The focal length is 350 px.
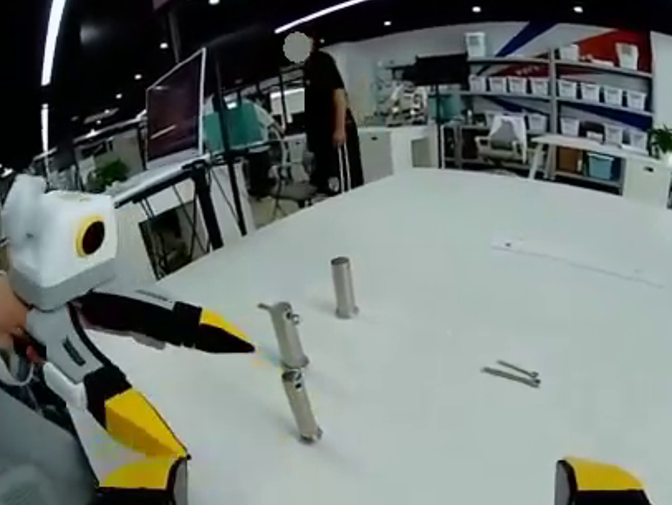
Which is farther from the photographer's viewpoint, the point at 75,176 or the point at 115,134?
the point at 115,134

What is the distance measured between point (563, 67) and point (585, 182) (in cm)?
179.9

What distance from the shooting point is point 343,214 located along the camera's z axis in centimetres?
76.1

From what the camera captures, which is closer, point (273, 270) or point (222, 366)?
point (222, 366)

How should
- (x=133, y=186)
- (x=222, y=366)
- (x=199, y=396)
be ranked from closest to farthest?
1. (x=199, y=396)
2. (x=222, y=366)
3. (x=133, y=186)

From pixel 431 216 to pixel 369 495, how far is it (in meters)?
0.570

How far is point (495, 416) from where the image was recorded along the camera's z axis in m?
0.224

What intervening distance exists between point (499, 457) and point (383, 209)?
24.04 inches

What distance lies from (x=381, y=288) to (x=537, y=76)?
5.515m

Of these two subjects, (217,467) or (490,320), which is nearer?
(217,467)

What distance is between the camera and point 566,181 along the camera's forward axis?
4.166 meters

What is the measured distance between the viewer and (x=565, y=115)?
4055mm

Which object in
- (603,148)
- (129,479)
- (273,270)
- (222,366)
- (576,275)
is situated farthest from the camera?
(603,148)

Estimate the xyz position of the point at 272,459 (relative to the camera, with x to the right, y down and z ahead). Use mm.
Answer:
(-48, 148, 219)

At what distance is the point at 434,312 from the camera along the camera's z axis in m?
0.368

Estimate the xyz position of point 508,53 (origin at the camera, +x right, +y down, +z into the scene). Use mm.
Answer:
(2647, -3317, 4466)

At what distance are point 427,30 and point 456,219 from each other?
598.0 cm

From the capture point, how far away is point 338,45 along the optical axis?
5.721 meters

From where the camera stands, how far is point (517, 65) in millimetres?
4345

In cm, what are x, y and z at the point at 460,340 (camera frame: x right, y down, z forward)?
(12.2, 8.3, 31.7)

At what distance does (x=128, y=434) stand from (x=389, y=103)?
5433mm

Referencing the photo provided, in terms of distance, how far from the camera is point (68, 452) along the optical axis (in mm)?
225

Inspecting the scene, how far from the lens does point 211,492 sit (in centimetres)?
19.3
